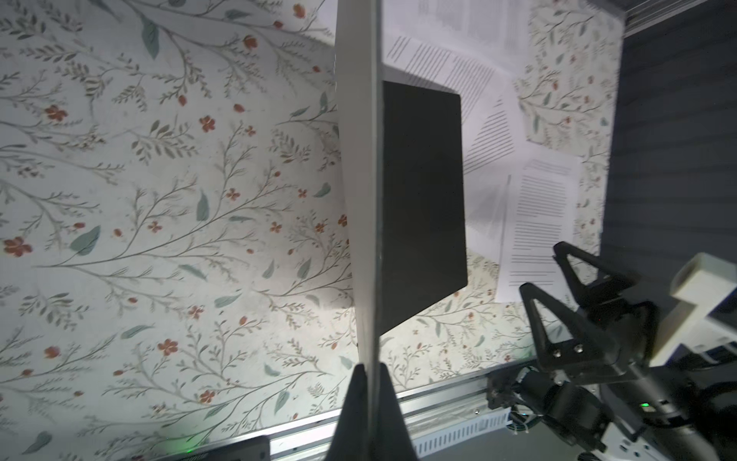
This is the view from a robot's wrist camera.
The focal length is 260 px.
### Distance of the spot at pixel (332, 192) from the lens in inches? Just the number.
14.2

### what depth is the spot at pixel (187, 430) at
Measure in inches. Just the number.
12.7

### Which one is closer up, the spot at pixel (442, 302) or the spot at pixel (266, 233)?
spot at pixel (266, 233)

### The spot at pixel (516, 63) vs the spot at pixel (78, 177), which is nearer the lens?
spot at pixel (78, 177)

